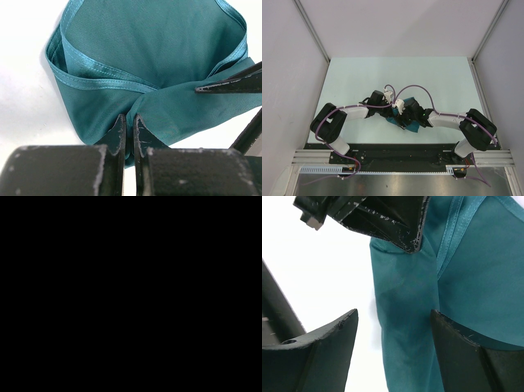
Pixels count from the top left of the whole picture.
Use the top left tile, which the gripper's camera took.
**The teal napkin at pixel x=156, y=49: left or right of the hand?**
Right for the teal napkin at pixel x=156, y=49.

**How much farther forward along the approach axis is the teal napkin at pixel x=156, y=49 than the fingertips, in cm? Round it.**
It's 6 centimetres.

